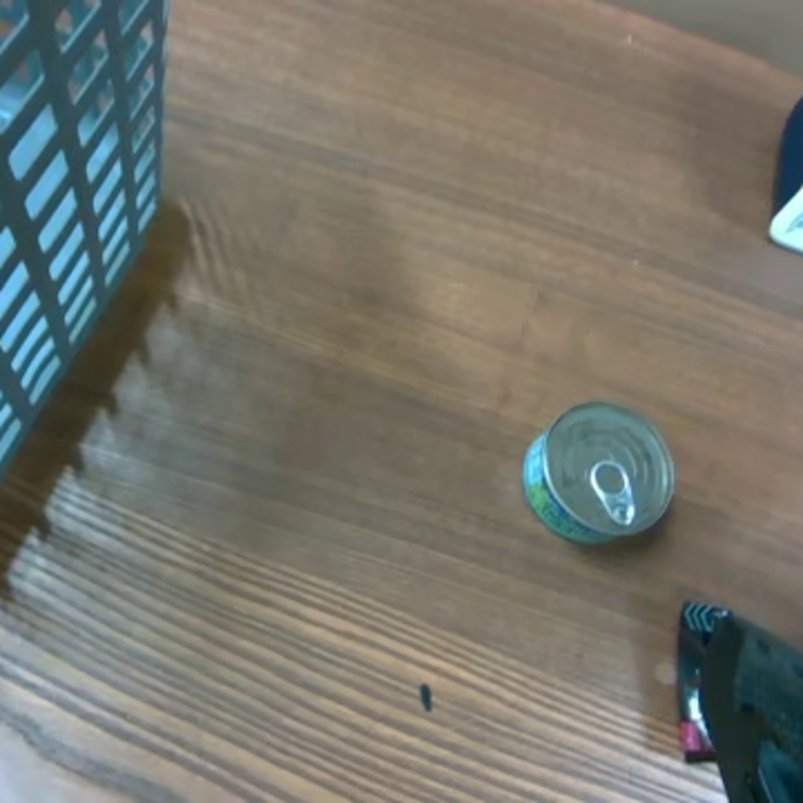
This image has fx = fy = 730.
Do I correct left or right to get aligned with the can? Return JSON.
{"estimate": "right"}
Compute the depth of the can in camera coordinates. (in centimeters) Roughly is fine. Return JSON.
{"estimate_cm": 39}
